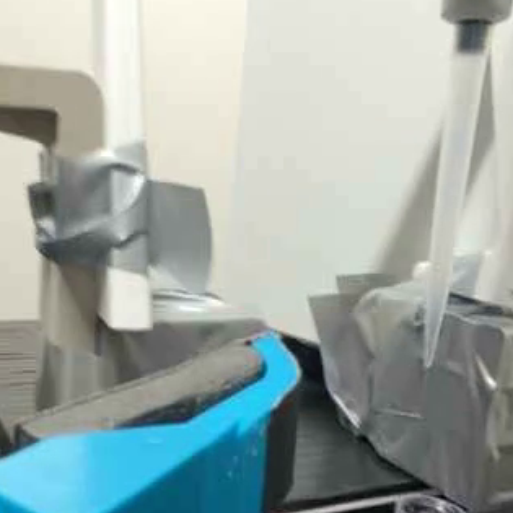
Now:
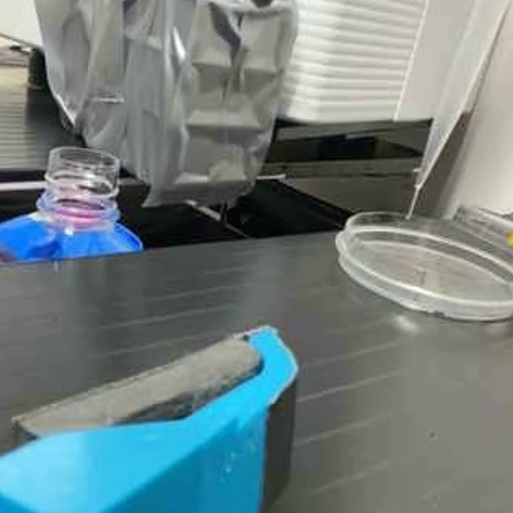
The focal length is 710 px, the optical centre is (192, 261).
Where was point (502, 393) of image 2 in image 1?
out of view
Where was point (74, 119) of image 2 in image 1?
[356, 421]
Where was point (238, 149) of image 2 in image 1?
out of view
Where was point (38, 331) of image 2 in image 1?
out of view
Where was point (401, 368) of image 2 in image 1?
out of view
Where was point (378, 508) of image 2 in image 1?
out of view
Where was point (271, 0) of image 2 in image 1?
out of view
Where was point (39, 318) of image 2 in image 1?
out of view
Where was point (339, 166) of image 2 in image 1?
out of view
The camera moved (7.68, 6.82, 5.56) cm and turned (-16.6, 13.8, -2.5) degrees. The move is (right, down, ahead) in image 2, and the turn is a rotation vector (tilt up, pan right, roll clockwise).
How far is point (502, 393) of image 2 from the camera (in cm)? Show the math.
Same point in image 1: out of view, so can't triangulate
Estimated depth ≈ 25.9 cm
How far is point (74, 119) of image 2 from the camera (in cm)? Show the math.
Same point in image 1: (356, 421)
Lens distortion: small
Without the rotation = (356, 421) rotated by (16.6, -13.8, 2.5) degrees = (177, 213)
Shift in x = 177 - 74 = 103 px
Pixels from centre = 177 - 192 = -15 px
Depth = (focal length * move right - pixels from centre * move ahead) / shift = (710 * 7.68 - (-15) * 5.56) / 103 = (5452.8 - (-83.4)) / 103 = 5536.2 / 103 = 53.7 cm
